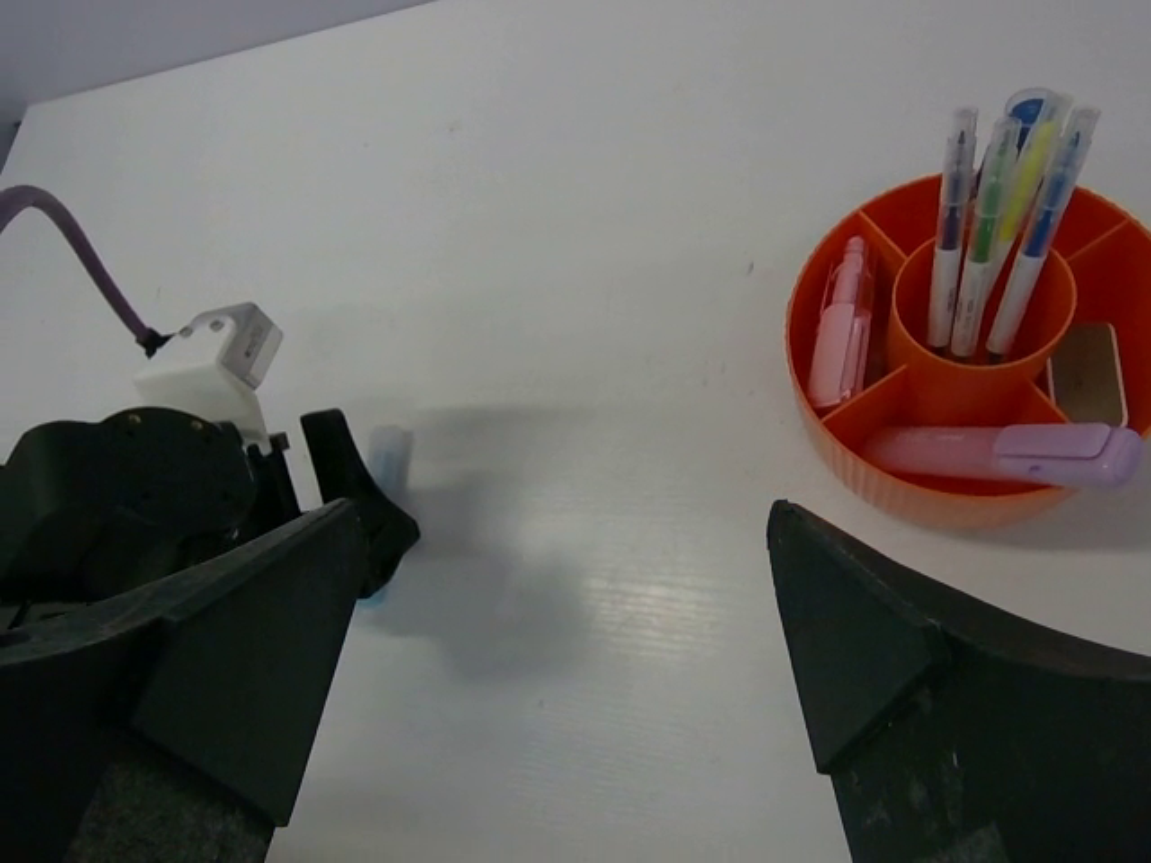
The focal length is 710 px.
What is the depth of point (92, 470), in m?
0.226
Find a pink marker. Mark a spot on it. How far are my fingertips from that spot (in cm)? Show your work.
Where the fingertips would meet: at (563, 517), depth: about 14.9 cm
Pink marker: at (1076, 453), depth: about 24.1 cm
Forward = object depth - fingertip depth = 24.1 - 14.9 = 9.2 cm
Right of the fingertips: about 17.3 cm
Down from the fingertips: about -1.0 cm
Straight-line distance = sqrt(forward^2 + right^2 + down^2) = sqrt(9.2^2 + 17.3^2 + (-1.0)^2) = 19.6 cm
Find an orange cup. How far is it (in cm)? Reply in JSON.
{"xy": [1097, 268], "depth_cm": 29.6}
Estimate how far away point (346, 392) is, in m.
0.502
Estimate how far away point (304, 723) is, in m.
0.120
